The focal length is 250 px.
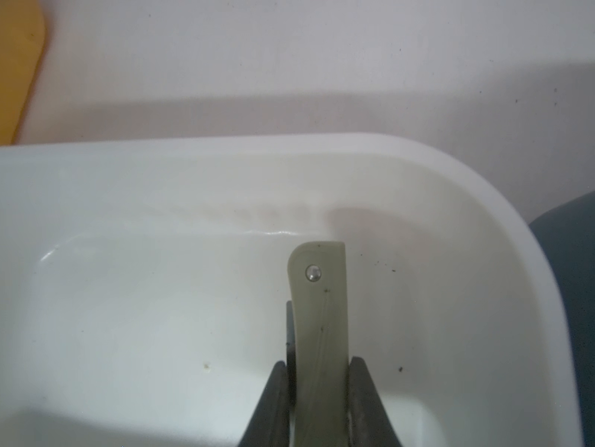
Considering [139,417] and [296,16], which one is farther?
[296,16]

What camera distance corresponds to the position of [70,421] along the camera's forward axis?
0.128 metres

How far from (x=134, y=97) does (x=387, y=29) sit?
0.161 m

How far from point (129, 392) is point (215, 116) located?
149mm

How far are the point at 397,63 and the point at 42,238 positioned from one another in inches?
8.84

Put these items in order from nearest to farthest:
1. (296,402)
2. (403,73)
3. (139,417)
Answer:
(296,402), (139,417), (403,73)

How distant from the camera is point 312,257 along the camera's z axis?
0.302ft

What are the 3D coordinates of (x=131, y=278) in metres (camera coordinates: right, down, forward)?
(-0.092, 0.028, 0.136)

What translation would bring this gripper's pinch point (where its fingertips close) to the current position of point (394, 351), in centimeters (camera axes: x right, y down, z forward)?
(4.1, 0.2, 2.1)

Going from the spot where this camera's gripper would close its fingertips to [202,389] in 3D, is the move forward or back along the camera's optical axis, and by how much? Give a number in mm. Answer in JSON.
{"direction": "forward", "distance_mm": 31}

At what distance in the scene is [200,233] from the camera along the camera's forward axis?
0.135 metres

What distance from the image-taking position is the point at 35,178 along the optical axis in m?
0.105

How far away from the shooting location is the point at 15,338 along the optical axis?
13.7cm

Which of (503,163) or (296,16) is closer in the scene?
(503,163)

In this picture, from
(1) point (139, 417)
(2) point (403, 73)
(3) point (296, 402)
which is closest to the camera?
(3) point (296, 402)

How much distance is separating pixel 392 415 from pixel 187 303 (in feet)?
0.363

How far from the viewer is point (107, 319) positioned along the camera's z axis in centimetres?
13.4

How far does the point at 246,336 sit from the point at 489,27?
21.0 cm

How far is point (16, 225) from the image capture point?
0.128 meters

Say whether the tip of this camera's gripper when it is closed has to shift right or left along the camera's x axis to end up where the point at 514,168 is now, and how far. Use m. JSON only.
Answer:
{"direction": "right", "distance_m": 0.110}

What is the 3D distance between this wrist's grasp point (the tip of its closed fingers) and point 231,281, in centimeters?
5.8

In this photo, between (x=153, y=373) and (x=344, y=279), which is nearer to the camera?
(x=344, y=279)

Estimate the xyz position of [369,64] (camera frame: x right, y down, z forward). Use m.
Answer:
(0.042, -0.087, 0.150)

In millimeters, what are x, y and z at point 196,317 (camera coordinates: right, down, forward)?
(-53, 46, 130)

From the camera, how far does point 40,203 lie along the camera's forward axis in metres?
0.123

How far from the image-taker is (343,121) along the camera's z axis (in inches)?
5.72

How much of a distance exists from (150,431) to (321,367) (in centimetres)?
10.8
